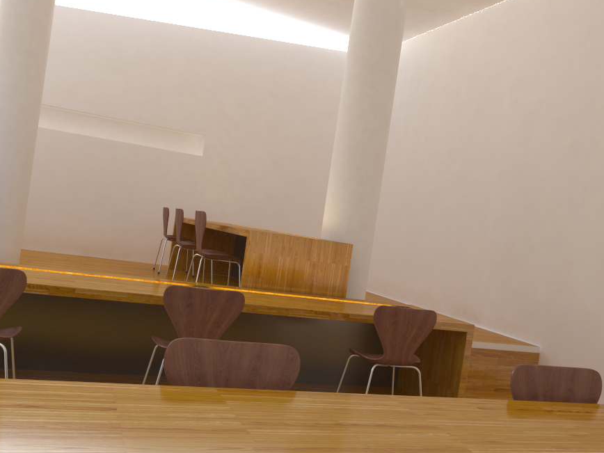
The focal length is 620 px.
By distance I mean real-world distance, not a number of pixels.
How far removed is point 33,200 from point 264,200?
2.70 meters

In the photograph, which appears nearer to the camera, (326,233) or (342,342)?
(342,342)

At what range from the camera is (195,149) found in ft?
25.5

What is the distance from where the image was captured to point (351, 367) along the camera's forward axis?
14.1ft

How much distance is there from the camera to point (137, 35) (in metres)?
7.28

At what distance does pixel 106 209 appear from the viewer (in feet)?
23.7

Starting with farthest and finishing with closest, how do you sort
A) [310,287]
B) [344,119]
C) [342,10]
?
[342,10] > [344,119] > [310,287]

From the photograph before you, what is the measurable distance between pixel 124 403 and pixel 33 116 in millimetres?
4568

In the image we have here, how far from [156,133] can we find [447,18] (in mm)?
3658

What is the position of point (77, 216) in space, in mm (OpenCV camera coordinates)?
(-2585, -119, 7131)

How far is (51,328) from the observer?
3.62m

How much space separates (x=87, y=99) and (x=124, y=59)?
646 mm

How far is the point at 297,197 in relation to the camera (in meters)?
8.05

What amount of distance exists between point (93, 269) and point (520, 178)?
4.04 metres

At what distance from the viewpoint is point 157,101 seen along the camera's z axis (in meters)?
7.39

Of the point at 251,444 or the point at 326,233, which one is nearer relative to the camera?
the point at 251,444

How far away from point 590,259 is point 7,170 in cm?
469

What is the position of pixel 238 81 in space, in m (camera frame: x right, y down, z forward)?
(-0.79, -1.81, 7.72)

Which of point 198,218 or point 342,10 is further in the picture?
point 342,10

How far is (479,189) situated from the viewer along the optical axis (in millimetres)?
5976

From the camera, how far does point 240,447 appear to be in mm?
1172

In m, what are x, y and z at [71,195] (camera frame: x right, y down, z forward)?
(-2.64, -0.36, 7.10)

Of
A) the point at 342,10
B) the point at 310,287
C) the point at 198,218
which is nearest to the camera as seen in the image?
the point at 310,287
